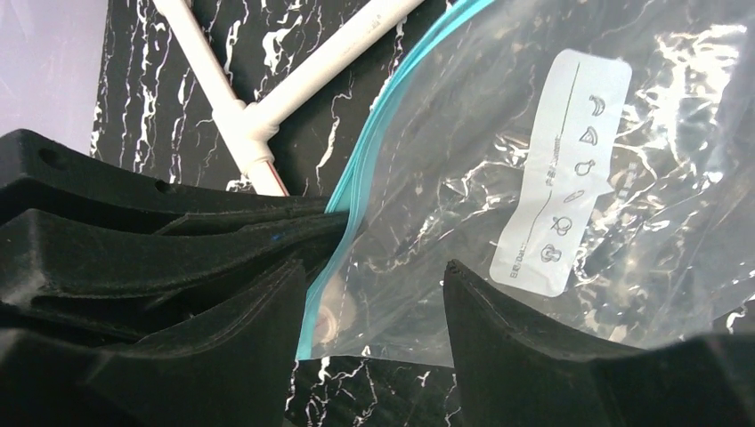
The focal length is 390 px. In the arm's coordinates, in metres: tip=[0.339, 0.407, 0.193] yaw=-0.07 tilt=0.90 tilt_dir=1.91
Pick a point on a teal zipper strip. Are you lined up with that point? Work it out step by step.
Teal zipper strip: pixel (350, 197)
Where the gripper would land, going straight down: (471, 226)
Error right in the picture ≈ -0.014 m
Error up in the picture ≈ 0.026 m
Picture right, in the arm's axes = (cos(yaw), sin(yaw)) = (cos(-0.07), sin(-0.07)) = (0.998, -0.070)
Picture up, in the arm's axes = (-sin(yaw), cos(yaw)) = (0.070, 0.998)
Move = error right * picture right + error up * picture up = -0.014 * (0.998, -0.070) + 0.026 * (0.070, 0.998) = (-0.012, 0.027) m
Target = tip + move = (0.339, 0.407) + (-0.012, 0.027) = (0.327, 0.434) m
Distance to move = sqrt((-0.012)^2 + 0.027^2) = 0.030 m
Lined up (within 0.02 m)? 0.030 >= 0.02, so no
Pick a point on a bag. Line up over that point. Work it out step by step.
Bag: pixel (617, 182)
Where the gripper would land, going straight down: (471, 226)
Error right in the picture ≈ 0.098 m
Error up in the picture ≈ 0.033 m
Picture right, in the arm's axes = (cos(yaw), sin(yaw)) = (cos(-0.07), sin(-0.07)) = (0.998, -0.070)
Picture up, in the arm's axes = (-sin(yaw), cos(yaw)) = (0.070, 0.998)
Move = error right * picture right + error up * picture up = 0.098 * (0.998, -0.070) + 0.033 * (0.070, 0.998) = (0.100, 0.026) m
Target = tip + move = (0.339, 0.407) + (0.100, 0.026) = (0.439, 0.433) m
Distance to move = sqrt(0.100^2 + 0.026^2) = 0.103 m
Lined up before moving (within 0.02 m)? 0.103 >= 0.02, so no
